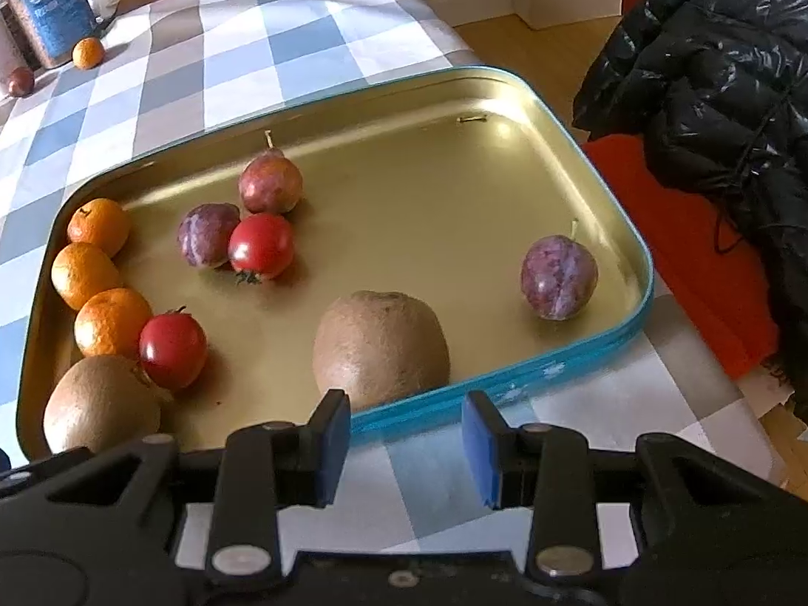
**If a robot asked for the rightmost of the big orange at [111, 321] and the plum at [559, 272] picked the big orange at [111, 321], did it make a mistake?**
yes

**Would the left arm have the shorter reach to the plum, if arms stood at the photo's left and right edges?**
no

